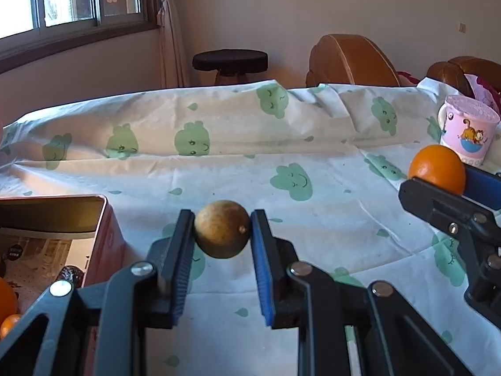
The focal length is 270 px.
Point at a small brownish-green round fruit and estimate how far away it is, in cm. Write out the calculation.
Location: (223, 221)
Opposite edges: (222, 200), (222, 257)
Apparent span = 257 − 200 = 57 px
True span ≈ 2.4 cm
Depth = focal length × true span ÷ apparent span = 270 × 2.4 ÷ 57 = 11.4 cm
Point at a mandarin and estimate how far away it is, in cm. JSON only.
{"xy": [439, 165], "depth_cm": 10.3}
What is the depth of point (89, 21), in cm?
144.4
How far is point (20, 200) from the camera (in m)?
0.188
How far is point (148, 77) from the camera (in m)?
2.071
